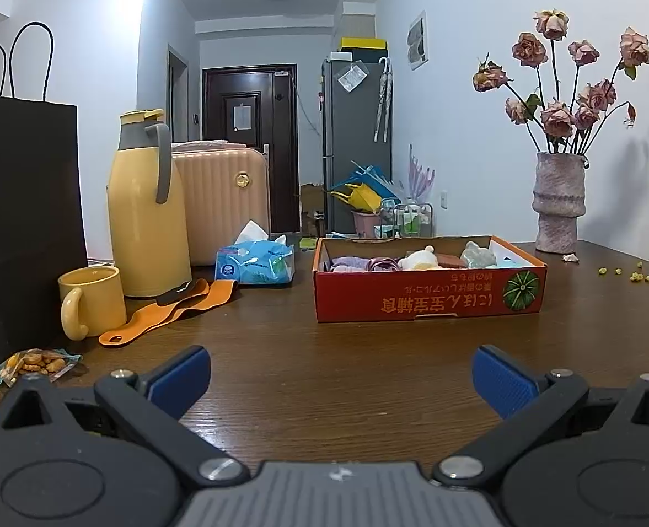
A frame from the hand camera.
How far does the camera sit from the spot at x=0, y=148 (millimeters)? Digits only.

360

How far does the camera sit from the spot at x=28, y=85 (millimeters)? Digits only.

2445

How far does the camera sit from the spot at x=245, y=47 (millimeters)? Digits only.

4540

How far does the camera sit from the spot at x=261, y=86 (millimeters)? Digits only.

4723

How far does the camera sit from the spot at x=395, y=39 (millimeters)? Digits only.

2888

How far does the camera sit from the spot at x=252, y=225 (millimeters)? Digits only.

731

